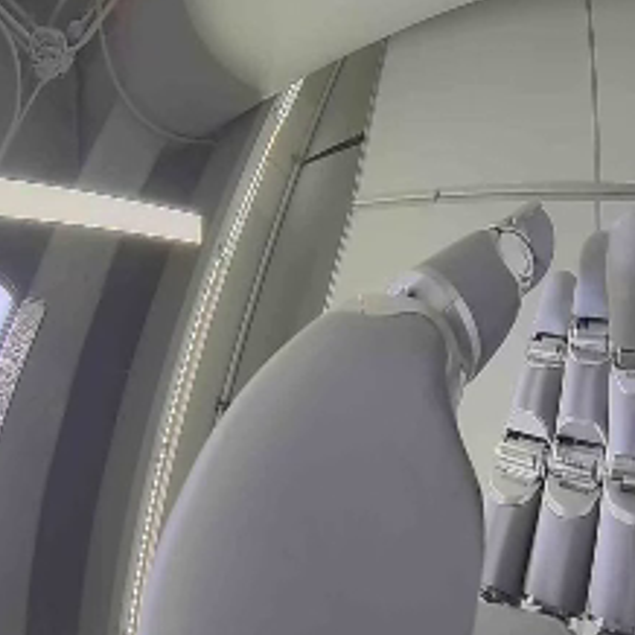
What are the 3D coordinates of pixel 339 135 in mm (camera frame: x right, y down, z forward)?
(66, -587, 1578)

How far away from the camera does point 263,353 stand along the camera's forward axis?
4.793 feet

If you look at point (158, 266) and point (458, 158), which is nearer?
point (458, 158)

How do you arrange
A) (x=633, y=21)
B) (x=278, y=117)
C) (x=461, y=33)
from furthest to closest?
(x=278, y=117), (x=461, y=33), (x=633, y=21)

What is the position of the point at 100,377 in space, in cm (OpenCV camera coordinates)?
(-87.8, 16.4, 152.8)

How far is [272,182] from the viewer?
1615mm

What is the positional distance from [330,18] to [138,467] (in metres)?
1.324

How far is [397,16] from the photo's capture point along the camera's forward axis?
1.052 metres

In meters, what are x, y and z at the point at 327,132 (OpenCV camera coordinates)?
(0.019, -0.615, 1.632)

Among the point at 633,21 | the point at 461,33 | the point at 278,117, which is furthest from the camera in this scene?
the point at 278,117

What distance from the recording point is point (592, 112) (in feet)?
2.713

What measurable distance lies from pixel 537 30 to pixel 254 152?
104.2cm

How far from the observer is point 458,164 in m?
1.017

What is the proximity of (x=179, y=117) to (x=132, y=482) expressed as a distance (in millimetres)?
1151

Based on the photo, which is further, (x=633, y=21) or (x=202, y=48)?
(x=202, y=48)

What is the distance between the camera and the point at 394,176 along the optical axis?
3.727 feet

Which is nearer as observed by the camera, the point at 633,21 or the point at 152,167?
the point at 633,21

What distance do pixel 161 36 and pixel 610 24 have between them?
60.70 inches

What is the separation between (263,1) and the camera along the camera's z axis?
1176mm

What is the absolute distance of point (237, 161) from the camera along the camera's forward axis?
1.518 m

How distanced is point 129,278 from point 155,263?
122 mm

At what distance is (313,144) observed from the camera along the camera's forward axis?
1663mm

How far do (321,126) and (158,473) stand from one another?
48.99 inches
